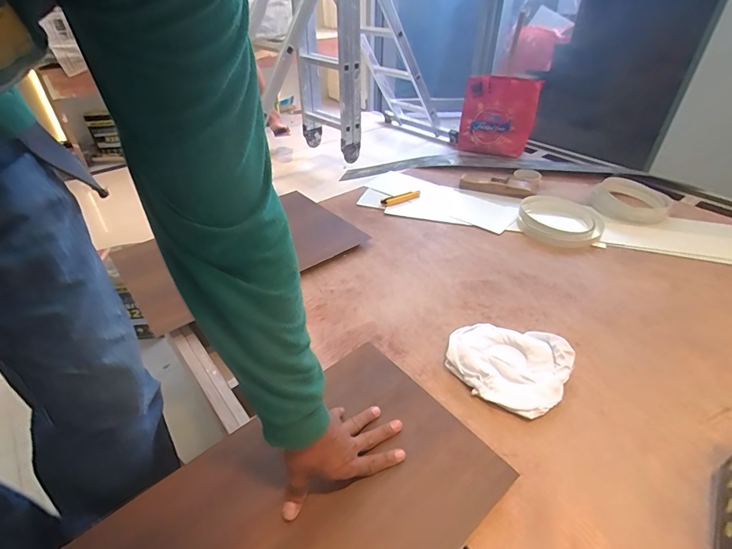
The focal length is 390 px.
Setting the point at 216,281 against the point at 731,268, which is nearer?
the point at 216,281

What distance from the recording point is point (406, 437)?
0.582 metres

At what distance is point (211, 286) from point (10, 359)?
298 millimetres

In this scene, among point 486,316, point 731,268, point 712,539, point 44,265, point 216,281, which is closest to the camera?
point 216,281

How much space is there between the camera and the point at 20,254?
0.392m

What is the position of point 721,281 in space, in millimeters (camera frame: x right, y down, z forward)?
(794, 15, 882)

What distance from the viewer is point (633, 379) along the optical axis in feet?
2.219

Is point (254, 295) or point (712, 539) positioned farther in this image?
point (712, 539)

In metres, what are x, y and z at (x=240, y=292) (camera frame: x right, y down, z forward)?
(-0.100, 0.014, 0.317)

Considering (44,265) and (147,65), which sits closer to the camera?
(147,65)

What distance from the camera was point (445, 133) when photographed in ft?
7.907

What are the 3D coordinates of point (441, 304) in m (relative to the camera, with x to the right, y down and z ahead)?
(0.160, 0.063, 0.835)

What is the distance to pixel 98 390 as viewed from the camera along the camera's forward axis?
18.58 inches

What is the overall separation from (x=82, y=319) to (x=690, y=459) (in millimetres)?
828

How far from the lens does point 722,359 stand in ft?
2.317

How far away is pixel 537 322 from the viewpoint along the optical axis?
2.608 feet

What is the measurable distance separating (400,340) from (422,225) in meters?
0.431

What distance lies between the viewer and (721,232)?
38.86 inches

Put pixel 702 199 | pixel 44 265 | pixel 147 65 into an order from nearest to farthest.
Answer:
pixel 147 65, pixel 44 265, pixel 702 199

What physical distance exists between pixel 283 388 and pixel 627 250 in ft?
3.044

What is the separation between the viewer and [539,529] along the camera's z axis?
498 mm

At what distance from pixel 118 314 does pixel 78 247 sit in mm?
101

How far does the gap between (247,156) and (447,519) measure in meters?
0.501
